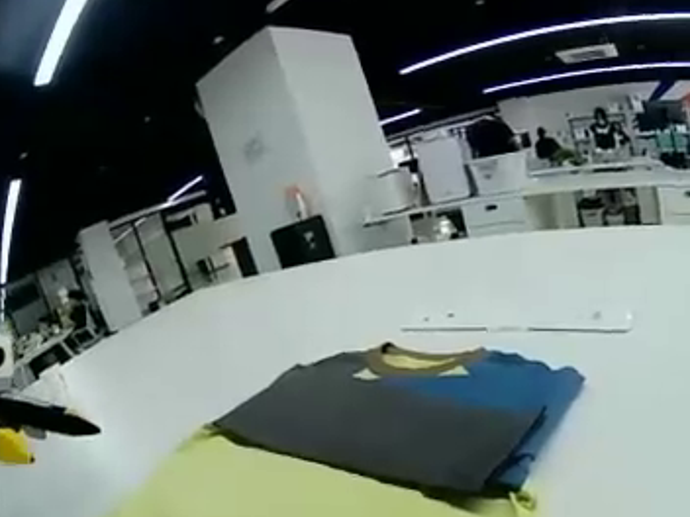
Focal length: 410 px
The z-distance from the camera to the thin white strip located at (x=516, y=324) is 0.5 m.
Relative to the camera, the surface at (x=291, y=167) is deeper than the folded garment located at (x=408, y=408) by 2.7 m.
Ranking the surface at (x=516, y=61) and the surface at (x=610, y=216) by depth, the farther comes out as the surface at (x=516, y=61).
